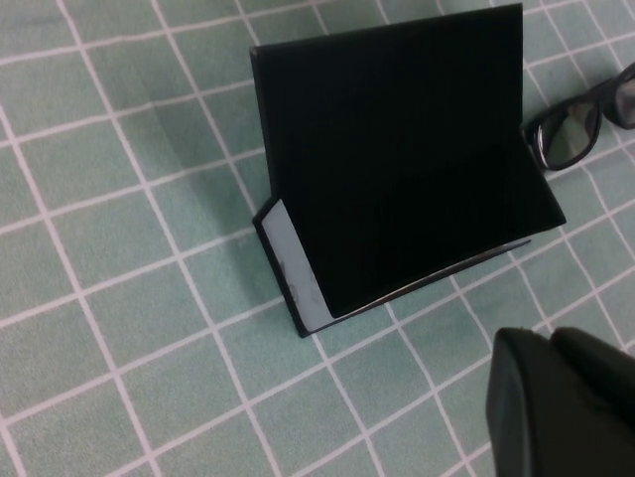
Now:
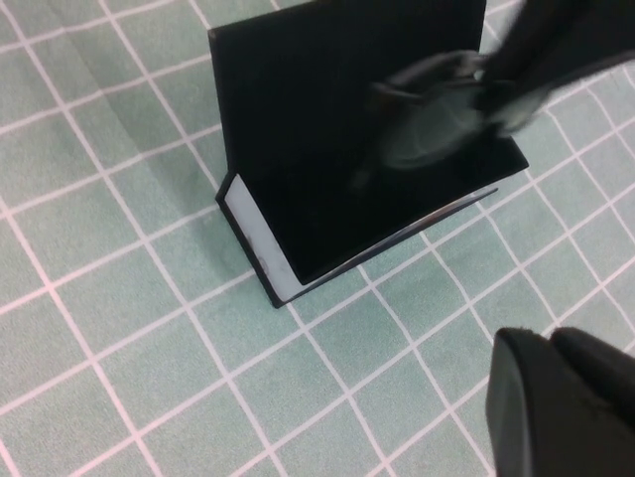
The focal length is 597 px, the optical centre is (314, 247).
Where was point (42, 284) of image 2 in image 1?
[72, 291]
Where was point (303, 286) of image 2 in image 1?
[332, 319]
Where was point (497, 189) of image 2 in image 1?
[530, 240]
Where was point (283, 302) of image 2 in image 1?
[309, 332]
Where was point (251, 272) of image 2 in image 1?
[280, 299]
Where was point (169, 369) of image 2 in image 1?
[189, 390]
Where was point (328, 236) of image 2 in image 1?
[364, 271]
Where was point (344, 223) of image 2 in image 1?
[380, 260]
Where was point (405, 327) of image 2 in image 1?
[427, 371]
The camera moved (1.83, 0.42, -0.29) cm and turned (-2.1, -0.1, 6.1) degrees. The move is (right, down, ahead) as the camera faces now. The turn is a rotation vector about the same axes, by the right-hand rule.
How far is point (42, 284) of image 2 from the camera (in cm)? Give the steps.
Same point in image 1: (72, 291)
Lens distortion: small
Corrected for the turn = (72, 291) rotated by (2.1, 0.1, -6.1) degrees = (79, 294)
Shift in x = 79 - 42 = 37 px
Pixels from centre = 79 - 314 = -235 px
Depth = (focal length * move right - pixels from centre * move ahead) / shift = (597 * 1.83 - (-235) * (-0.29)) / 37 = (1092.51 - 68.15) / 37 = 1024.36 / 37 = 27.7 cm
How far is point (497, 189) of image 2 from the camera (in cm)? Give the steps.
Same point in image 1: (530, 240)
Lens distortion: small
Corrected for the turn = (530, 240) rotated by (2.1, 0.1, -6.1) degrees = (528, 195)
Shift in x = 528 - 497 = 31 px
Pixels from centre = 528 - 314 = 214 px
Depth = (focal length * move right - pixels from centre * move ahead) / shift = (597 * 1.83 - 214 * (-0.29)) / 31 = (1092.51 - (-62.06)) / 31 = 1154.57 / 31 = 37.2 cm
